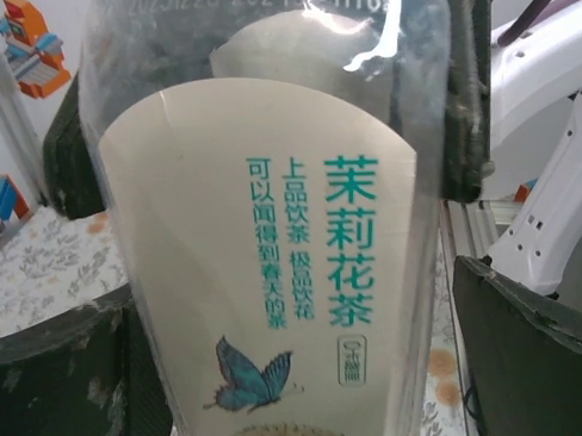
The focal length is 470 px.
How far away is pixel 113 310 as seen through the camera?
97mm

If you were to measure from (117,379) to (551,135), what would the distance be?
0.751 meters

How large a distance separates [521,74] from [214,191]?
0.858 feet

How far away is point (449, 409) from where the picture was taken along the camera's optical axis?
0.516 meters

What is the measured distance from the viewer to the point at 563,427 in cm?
8.0

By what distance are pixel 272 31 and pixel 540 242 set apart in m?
0.430

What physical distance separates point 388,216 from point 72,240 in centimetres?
81.2

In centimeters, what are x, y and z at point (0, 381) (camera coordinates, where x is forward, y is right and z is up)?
(6.6, -3.9, -2.2)

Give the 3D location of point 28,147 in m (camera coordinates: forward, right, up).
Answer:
(0.849, -0.464, 0.126)

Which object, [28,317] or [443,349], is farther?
[28,317]

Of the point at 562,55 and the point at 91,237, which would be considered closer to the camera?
the point at 562,55

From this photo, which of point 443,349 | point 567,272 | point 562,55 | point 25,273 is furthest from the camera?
point 25,273

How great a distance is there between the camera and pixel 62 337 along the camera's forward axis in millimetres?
82

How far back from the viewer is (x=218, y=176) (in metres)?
0.072

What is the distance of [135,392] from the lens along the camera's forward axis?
0.104m

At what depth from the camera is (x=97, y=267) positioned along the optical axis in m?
0.733

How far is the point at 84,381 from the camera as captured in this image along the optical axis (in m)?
0.085

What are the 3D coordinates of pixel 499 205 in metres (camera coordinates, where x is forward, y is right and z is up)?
(0.774, 0.355, 0.021)

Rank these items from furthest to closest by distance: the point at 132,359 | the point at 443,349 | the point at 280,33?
the point at 443,349
the point at 132,359
the point at 280,33

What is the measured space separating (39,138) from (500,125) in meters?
0.820

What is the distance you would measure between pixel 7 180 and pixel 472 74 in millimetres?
935

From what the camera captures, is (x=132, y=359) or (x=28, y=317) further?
(x=28, y=317)

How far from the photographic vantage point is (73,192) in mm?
80
